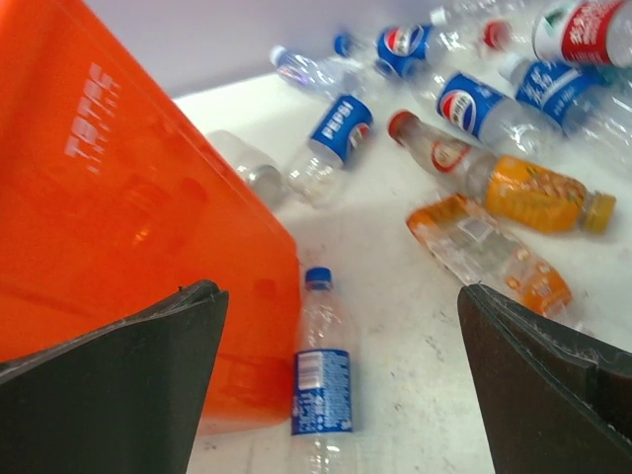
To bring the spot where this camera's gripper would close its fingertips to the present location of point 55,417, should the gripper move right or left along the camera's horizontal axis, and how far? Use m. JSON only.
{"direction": "left", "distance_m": 0.047}

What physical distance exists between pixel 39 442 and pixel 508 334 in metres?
0.094

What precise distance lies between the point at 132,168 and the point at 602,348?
0.917 ft

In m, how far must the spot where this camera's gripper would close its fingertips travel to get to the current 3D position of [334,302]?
0.316

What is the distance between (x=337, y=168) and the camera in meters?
0.559

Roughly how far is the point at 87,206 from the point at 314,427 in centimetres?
26.6

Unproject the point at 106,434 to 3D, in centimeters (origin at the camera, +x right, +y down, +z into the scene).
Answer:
(-3.8, 3.6, 8.0)

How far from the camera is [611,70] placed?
413 mm

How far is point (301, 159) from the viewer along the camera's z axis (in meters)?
0.542

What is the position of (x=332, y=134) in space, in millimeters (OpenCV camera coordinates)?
(21, -128, 537)

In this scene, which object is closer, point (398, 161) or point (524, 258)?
point (524, 258)

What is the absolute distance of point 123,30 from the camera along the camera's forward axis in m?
0.699

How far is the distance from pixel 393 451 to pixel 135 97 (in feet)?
1.219

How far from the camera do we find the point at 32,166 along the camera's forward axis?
0.218 metres

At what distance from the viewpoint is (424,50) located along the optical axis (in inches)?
21.92

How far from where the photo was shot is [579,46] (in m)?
0.420

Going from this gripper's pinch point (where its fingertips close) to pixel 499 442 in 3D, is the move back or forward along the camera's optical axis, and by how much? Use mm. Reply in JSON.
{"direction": "back", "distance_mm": 41}

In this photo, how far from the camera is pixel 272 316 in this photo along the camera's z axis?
0.437 metres

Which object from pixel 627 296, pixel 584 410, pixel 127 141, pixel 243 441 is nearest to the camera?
pixel 584 410

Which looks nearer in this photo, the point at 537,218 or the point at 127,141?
the point at 127,141

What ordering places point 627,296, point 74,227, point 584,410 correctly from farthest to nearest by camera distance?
point 627,296, point 74,227, point 584,410

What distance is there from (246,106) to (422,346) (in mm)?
495

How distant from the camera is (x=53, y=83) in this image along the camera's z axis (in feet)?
0.782

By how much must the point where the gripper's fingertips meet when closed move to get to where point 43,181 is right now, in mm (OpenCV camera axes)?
(-144, -46, 74)

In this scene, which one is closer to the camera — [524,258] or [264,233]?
[524,258]

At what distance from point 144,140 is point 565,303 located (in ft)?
1.183

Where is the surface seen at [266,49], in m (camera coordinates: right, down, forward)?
(-0.080, -0.304, 0.701)
